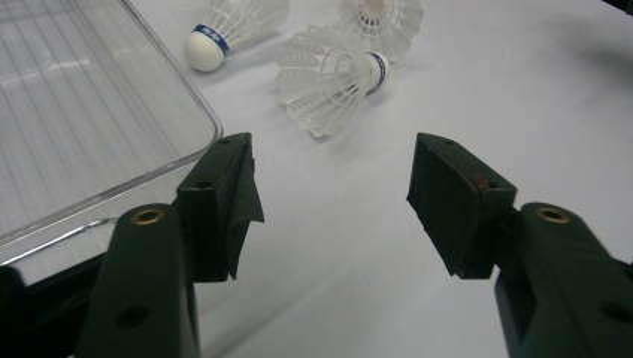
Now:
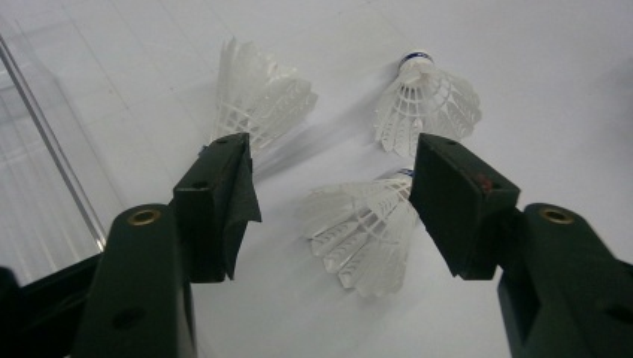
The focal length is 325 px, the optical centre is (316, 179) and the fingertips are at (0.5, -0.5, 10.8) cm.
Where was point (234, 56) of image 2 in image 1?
out of view
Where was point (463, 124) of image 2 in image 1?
[412, 29]
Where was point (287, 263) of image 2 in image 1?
[264, 121]
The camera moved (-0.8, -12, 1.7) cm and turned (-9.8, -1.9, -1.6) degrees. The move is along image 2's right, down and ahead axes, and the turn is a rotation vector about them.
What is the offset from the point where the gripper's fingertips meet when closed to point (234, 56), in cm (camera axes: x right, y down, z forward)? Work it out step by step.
Match in image 1: out of view, so can't triangulate
Depth ≈ 17.2 cm
Right of the camera = (x - centre x) · depth / focal length = (234 - 316) · 17.2 / 325 = -4.3 cm
Down from the camera = (y - centre y) · depth / focal length = (56 - 179) · 17.2 / 325 = -6.5 cm
From the fingertips = (right, down, depth) - fingertips = (-4.3, -6.5, 17.2) - (0.5, -0.5, 10.8) = (-4.8, -6.0, 6.4) cm
Between the fingers? no
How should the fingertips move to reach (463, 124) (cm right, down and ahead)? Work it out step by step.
Match in image 1: (412, 29)
Lens distortion: small
Corrected for the turn = (412, 29) rotated by (9.8, 1.9, 1.6) degrees = (440, -44)
Disparity in y = -44 - 124 = -168 px
Pixels from centre = -44 - 179 = -223 px
Depth = (focal length · move down - pixels from centre · move ahead) / disparity = (325 · (-12) - (-223) · 1.7) / (-168) = (-3900 - (-379.1)) / (-168) = -3520.9 / (-168) = 21.0 cm
Right of the camera = (x - centre x) · depth / focal length = (463 - 316) · 21.0 / 325 = 9.5 cm
Down from the camera = (y - centre y) · depth / focal length = (124 - 179) · 21.0 / 325 = -3.6 cm
From the fingertips = (right, down, depth) - fingertips = (9.5, -3.6, 21.0) - (0.5, -0.5, 10.8) = (9.0, -3.1, 10.2) cm
Between the fingers? no
